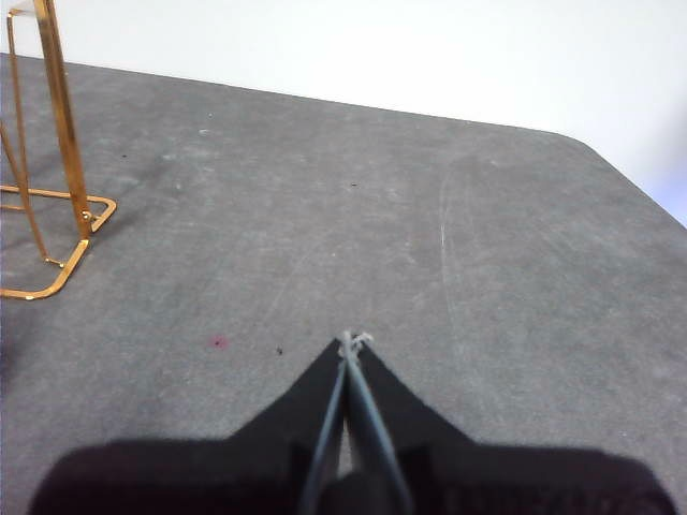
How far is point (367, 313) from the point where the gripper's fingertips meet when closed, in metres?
0.20

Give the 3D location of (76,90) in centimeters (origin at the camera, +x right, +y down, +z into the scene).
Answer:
(-33.0, -19.9, 58.3)

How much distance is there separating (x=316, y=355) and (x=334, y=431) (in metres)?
0.19

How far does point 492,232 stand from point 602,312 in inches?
4.82

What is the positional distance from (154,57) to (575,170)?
1.961 ft

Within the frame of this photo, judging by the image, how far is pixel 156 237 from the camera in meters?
0.36

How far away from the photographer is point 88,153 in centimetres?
45.5

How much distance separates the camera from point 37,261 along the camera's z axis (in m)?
0.32

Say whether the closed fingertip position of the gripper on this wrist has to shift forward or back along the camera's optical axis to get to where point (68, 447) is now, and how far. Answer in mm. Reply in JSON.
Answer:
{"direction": "forward", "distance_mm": 84}

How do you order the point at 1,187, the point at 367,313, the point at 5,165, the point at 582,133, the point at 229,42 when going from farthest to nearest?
the point at 582,133 > the point at 229,42 > the point at 5,165 > the point at 1,187 > the point at 367,313

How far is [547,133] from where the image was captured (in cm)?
76.6

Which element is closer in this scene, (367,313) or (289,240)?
(367,313)

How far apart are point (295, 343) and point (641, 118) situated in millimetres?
731

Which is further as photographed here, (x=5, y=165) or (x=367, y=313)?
(x=5, y=165)

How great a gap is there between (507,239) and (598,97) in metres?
0.44

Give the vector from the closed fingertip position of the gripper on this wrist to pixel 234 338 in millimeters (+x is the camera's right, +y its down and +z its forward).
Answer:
(-70, 24, 156)

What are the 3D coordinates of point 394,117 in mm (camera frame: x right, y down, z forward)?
(62, -202, 706)

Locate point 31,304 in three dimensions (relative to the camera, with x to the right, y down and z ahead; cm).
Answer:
(-18.8, 2.8, 28.5)

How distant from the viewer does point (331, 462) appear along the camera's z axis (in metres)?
0.10

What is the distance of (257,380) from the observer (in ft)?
0.88

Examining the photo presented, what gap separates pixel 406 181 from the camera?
523 mm

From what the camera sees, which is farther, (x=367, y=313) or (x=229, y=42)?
(x=229, y=42)

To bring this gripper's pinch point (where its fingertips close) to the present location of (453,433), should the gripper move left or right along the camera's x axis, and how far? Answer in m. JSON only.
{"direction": "right", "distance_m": 0.018}

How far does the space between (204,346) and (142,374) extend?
1.44 inches

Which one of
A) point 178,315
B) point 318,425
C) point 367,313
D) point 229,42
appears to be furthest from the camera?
point 229,42

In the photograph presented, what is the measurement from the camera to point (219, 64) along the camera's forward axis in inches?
27.28

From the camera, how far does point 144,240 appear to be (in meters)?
0.36
